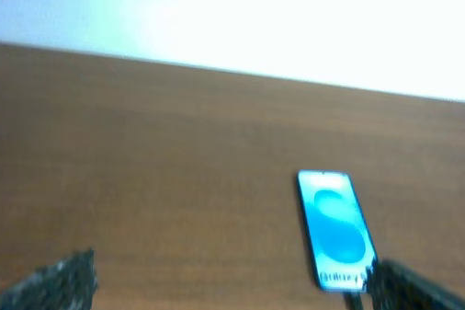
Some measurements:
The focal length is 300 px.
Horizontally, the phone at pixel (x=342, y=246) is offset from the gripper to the right.
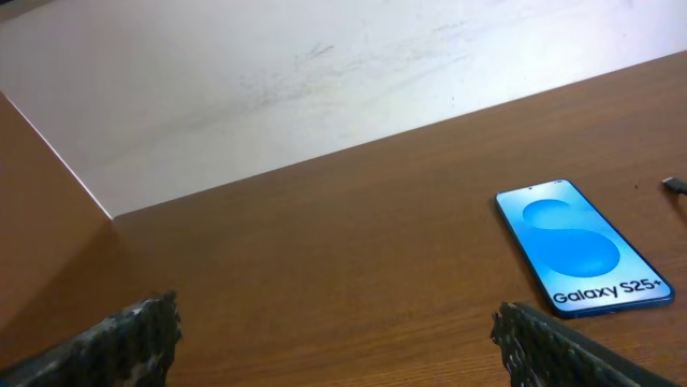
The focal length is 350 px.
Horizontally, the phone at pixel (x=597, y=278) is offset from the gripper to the right.
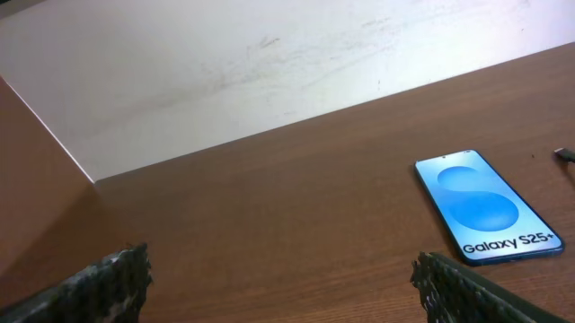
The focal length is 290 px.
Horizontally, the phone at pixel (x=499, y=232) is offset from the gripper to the right.
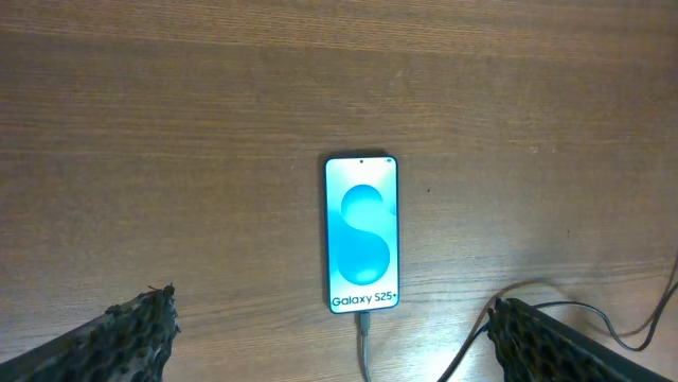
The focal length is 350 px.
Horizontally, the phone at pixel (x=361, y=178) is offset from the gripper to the right.
